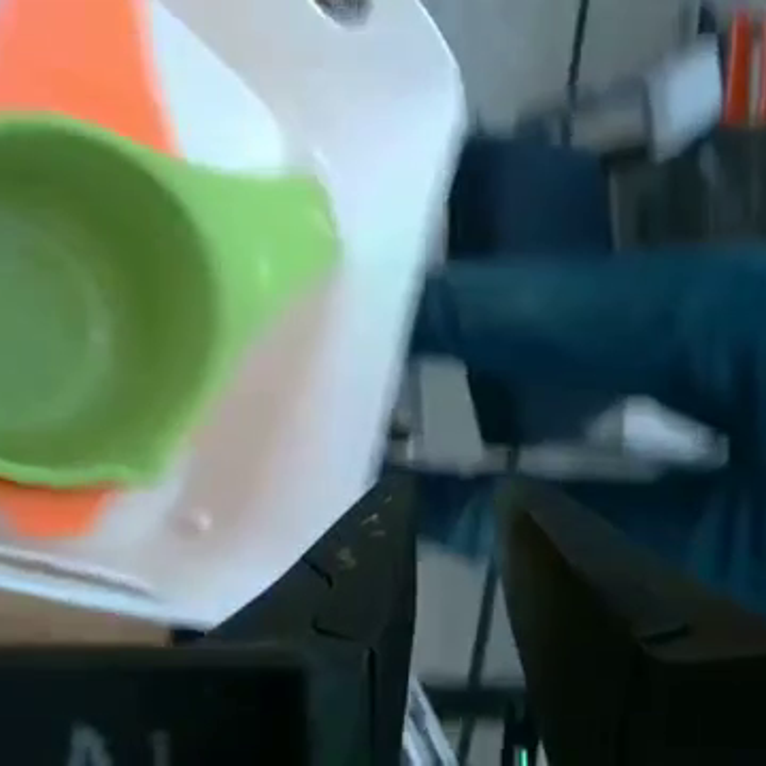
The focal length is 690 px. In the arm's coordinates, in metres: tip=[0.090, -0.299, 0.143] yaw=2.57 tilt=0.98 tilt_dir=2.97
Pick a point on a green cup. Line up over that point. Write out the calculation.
Green cup: at (77, 267)
Where the gripper would land: (15, 449)
Gap right in the picture ≈ 0.007 m
Gap up in the picture ≈ 0.051 m
Picture right, in the arm's axes = (cos(yaw), sin(yaw)) = (cos(2.57), sin(2.57)) = (-0.841, 0.541)
Picture up, in the arm's axes = (-sin(yaw), cos(yaw)) = (-0.541, -0.841)
Move = gap right × picture right + gap up × picture up = 0.007 × (-0.841, 0.541) + 0.051 × (-0.541, -0.841) = (-0.033, -0.039) m
Target = tip + move = (0.090, -0.299) + (-0.033, -0.039) = (0.057, -0.338) m
Distance to move = √((-0.033)² + (-0.039)²) = 0.051 m
Already lined up (within 0.02 m)? 0.051 ≥ 0.02, so no
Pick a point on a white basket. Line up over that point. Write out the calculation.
White basket: at (309, 92)
Where the gripper would land: (15, 449)
Gap right in the picture ≈ 0.099 m
Gap up in the picture ≈ 0.128 m
Picture right, in the arm's axes = (cos(yaw), sin(yaw)) = (cos(2.57), sin(2.57)) = (-0.841, 0.541)
Picture up, in the arm's axes = (-sin(yaw), cos(yaw)) = (-0.541, -0.841)
Move = gap right × picture right + gap up × picture up = 0.099 × (-0.841, 0.541) + 0.128 × (-0.541, -0.841) = (-0.153, -0.054) m
Target = tip + move = (0.090, -0.299) + (-0.153, -0.054) = (-0.063, -0.353) m
Distance to move = √((-0.153)² + (-0.054)²) = 0.162 m
Already lined up (within 0.02 m)? 0.162 ≥ 0.02, so no
